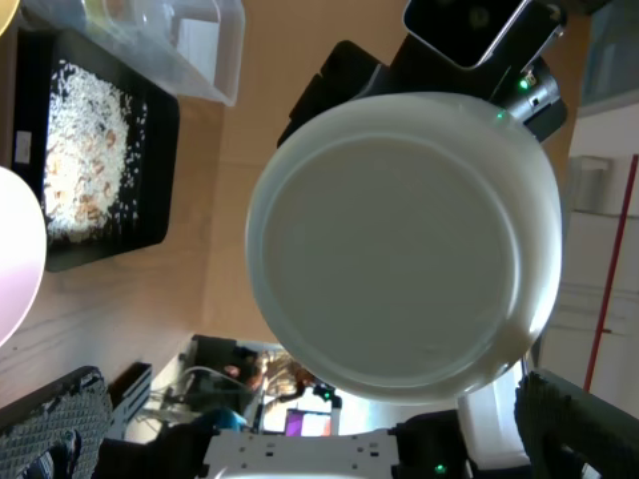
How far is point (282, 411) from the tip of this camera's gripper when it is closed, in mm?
3079

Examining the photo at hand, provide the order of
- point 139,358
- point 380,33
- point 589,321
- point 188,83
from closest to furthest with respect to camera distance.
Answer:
point 188,83 < point 139,358 < point 380,33 < point 589,321

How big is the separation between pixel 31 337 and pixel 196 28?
1.420ft

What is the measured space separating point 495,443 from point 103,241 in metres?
0.447

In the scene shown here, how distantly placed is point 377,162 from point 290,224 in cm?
2.0

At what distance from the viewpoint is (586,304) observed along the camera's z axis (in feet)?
9.886

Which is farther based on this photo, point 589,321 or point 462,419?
point 589,321

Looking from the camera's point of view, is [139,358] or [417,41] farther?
[139,358]

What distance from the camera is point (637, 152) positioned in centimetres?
279.0

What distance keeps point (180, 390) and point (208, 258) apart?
262.2 cm

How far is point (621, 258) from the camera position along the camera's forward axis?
2.868 m

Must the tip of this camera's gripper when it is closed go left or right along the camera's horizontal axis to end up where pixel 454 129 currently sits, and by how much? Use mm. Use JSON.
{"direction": "right", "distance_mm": 26}

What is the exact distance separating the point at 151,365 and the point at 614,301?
3130mm

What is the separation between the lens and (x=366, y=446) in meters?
0.418

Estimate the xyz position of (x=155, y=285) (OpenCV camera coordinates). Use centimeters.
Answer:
(-25.6, 7.2, 66.6)

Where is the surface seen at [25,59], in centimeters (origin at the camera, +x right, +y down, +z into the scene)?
(-21.2, -13.0, 30.4)

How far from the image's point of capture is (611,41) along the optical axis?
3008mm

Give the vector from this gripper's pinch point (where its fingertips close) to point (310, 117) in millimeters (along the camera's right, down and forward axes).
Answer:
(-1, -96, 125)

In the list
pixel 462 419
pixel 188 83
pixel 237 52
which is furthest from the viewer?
pixel 237 52

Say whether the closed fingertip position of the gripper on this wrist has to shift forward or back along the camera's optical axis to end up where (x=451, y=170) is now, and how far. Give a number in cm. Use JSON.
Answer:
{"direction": "back", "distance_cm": 2.1}

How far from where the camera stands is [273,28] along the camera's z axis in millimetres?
902

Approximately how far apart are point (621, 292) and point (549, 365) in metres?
0.730

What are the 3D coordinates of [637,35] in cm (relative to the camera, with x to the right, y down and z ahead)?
(207.1, -133.4, 285.3)

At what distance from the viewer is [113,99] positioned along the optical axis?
465 mm

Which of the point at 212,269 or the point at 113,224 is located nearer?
the point at 113,224

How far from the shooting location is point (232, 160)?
0.934m

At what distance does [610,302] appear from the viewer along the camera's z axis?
9.538 ft
